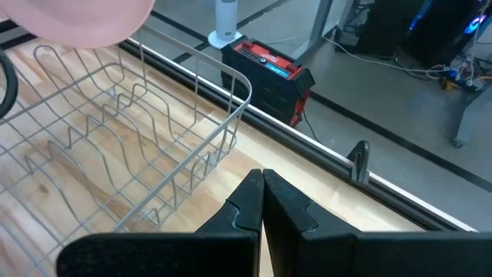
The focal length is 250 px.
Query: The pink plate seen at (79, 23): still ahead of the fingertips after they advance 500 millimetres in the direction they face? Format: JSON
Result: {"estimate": false}
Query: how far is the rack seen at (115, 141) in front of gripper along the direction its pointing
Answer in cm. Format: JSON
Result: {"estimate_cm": 27.7}
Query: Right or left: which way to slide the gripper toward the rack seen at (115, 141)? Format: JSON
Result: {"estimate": "left"}
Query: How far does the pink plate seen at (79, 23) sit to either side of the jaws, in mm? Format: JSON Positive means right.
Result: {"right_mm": -230}
